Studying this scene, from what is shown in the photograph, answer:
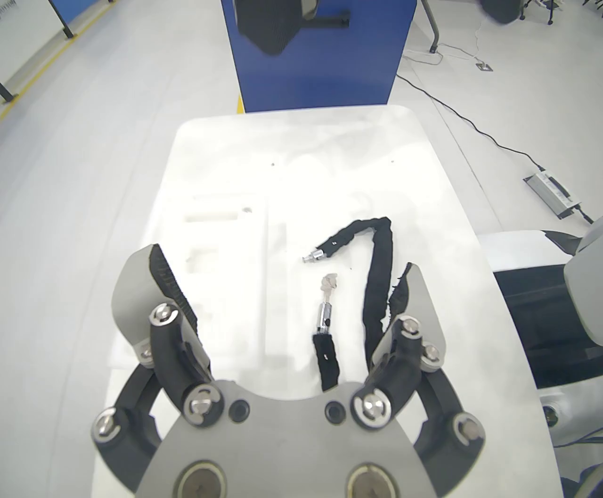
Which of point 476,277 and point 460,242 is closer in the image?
point 476,277

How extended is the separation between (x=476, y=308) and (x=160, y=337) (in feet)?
1.371

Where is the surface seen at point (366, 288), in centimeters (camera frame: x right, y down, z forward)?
(11.8, 5.4, 34.1)

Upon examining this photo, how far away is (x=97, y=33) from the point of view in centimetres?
254.6

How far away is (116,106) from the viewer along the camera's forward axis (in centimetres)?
168.9

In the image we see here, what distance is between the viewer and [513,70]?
68.87 inches

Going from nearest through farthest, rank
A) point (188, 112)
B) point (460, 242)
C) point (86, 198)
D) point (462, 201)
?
point (460, 242) → point (462, 201) → point (86, 198) → point (188, 112)

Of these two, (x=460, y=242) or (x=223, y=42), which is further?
(x=223, y=42)

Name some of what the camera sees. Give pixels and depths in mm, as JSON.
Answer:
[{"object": "metal pin", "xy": [311, 257], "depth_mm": 377}, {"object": "key", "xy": [330, 281], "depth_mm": 357}, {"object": "metal barrel", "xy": [325, 321], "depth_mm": 326}]

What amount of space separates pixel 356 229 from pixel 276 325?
0.670 ft

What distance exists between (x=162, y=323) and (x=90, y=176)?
71.88 inches

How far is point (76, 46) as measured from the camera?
2.414m

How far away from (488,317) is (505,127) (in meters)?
1.844

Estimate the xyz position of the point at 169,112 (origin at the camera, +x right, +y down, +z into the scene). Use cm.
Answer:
(-87.8, -104.0, 160.5)

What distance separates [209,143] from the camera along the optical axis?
52.9 cm

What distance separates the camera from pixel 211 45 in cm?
206.0

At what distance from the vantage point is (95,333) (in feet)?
3.010

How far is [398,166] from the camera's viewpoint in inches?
18.39
